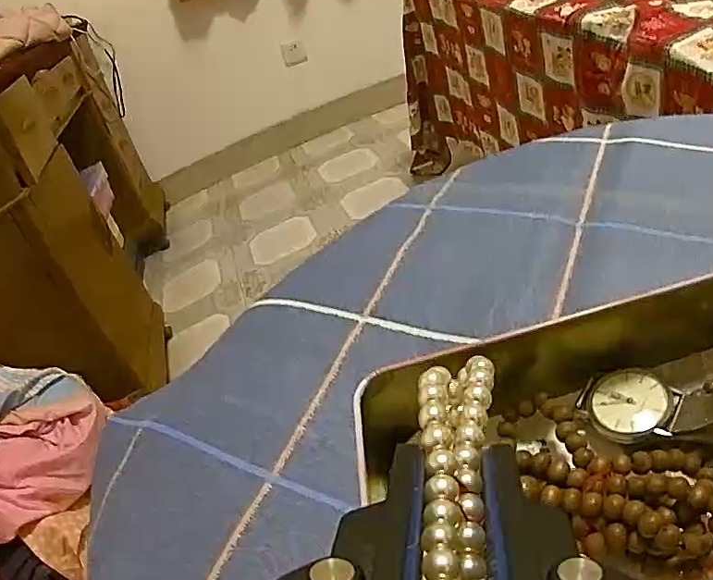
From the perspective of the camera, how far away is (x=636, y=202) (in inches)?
11.52

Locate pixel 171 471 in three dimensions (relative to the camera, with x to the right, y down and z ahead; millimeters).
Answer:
(-87, 81, 243)

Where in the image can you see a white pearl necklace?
[457,511]

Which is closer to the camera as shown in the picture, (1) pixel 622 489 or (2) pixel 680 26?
(1) pixel 622 489

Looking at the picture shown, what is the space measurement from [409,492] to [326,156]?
201.5 cm

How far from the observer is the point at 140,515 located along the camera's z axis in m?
0.229

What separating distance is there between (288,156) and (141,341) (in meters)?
1.136

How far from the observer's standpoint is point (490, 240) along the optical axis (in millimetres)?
301

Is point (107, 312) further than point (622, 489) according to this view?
Yes

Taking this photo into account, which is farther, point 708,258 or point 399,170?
point 399,170

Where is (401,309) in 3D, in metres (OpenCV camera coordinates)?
(0.022, 0.010, 0.282)

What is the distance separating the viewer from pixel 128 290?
1256 millimetres

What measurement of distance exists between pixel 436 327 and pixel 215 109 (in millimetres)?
2015

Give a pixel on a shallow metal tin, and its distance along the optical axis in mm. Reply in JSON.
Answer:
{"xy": [591, 316], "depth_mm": 187}

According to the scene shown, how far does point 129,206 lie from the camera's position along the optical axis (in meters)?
1.767

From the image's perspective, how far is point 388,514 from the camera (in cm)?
8.8

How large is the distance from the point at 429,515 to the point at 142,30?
2.125 metres

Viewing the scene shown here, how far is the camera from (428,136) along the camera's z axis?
1480mm

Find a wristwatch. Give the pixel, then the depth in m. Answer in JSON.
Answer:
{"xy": [637, 404], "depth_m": 0.186}

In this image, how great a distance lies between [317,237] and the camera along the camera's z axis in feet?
5.275
